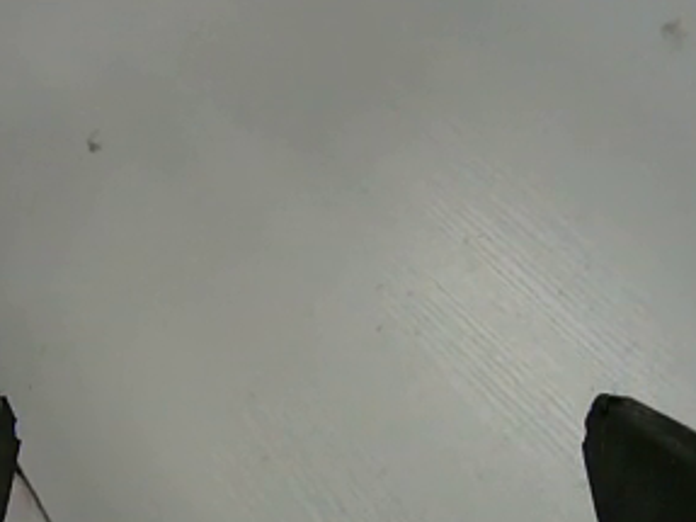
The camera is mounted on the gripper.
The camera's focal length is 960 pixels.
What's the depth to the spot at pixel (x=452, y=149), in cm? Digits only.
54
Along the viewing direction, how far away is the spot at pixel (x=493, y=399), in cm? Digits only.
46
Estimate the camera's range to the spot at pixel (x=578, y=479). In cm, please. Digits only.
44
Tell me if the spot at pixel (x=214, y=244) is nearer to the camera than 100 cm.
Yep.
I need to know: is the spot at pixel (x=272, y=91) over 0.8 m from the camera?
Nope.
